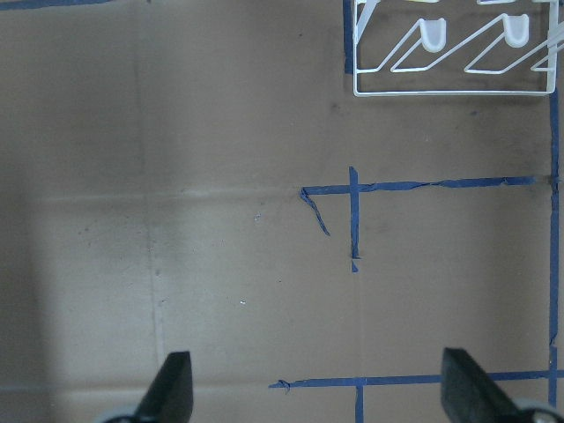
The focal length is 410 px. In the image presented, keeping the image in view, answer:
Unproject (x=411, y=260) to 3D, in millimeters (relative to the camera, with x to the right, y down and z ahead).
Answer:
(156, 59, 498)

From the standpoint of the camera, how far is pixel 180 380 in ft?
0.430

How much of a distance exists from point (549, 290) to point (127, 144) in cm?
54.2

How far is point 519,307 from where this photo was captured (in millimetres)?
500

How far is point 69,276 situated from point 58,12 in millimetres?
318

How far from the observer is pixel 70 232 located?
0.505 metres

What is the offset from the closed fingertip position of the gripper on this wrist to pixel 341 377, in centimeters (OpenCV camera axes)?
(6.0, 15.0, 35.2)

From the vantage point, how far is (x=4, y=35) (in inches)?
19.21

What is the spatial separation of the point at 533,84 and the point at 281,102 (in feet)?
0.971

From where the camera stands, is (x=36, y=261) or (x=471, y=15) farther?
(x=36, y=261)

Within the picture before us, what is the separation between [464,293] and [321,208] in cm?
20.4

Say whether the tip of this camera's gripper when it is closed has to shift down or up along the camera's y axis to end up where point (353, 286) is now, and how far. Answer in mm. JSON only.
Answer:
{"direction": "down", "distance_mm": 35}

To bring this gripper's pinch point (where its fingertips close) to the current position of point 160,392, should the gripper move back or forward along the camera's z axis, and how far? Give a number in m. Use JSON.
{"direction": "back", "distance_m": 0.043}

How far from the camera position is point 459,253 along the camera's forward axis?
0.496 meters

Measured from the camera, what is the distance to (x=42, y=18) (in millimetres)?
485

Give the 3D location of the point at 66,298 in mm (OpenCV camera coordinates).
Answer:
(-272, 109, 512)

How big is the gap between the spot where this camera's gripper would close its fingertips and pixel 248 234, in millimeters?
346

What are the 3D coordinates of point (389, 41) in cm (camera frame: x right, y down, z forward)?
(12.3, -19.8, 47.8)

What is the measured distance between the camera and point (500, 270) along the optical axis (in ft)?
1.629

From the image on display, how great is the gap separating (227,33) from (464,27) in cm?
27.6

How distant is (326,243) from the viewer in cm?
49.9

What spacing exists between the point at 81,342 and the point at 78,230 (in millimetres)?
142

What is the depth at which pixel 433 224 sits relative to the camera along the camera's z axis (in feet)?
1.621
